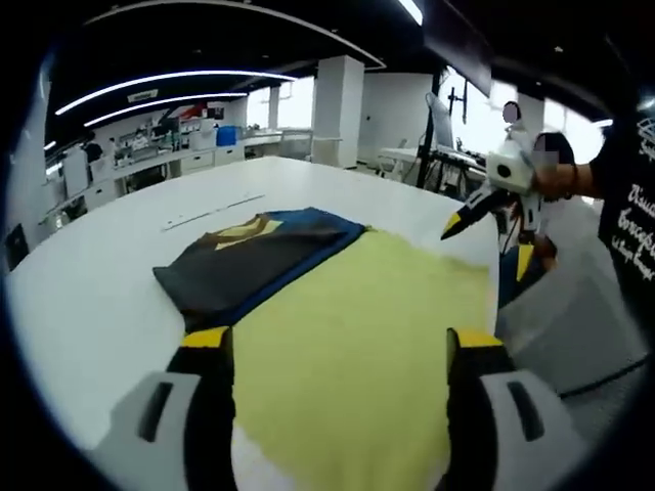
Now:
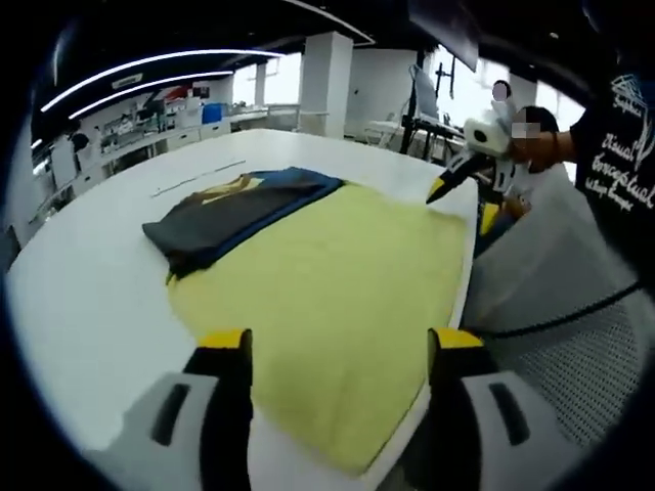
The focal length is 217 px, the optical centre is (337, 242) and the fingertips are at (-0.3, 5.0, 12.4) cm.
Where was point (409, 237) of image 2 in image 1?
[435, 297]
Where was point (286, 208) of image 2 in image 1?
[307, 261]
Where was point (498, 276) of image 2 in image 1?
[526, 325]
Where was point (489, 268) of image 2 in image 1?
[516, 318]
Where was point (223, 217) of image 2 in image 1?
[239, 270]
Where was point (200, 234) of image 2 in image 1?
[215, 291]
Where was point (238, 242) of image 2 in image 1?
[257, 304]
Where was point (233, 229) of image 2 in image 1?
[250, 288]
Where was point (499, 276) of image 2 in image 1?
[527, 325]
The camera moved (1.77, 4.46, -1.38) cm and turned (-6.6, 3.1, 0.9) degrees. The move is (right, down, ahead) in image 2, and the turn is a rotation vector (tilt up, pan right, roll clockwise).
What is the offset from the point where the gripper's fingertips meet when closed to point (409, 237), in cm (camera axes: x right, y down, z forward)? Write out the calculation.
In image 1: (435, 297)
Lens distortion: too large to triangulate
Estimated depth ≈ 28.5 cm
Right of the camera ≈ 9.9 cm
Down from the camera ≈ -0.6 cm
From the fingertips = (right, down, depth) - fingertips = (9.9, -0.6, 28.5) - (-0.3, 5.0, 12.4) = (10.2, -5.6, 16.1) cm
Would the fingertips close on that exact spot? no
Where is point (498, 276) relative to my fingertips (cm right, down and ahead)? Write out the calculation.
In image 1: (526, 325)
Lens distortion: too large to triangulate
Estimated depth ≈ 19.0 cm
Right of the camera ≈ 18.0 cm
Down from the camera ≈ 3.8 cm
From the fingertips = (right, down, depth) - fingertips = (18.0, 3.8, 19.0) - (-0.3, 5.0, 12.4) = (18.3, -1.2, 6.6) cm
Would the fingertips close on that exact spot? no
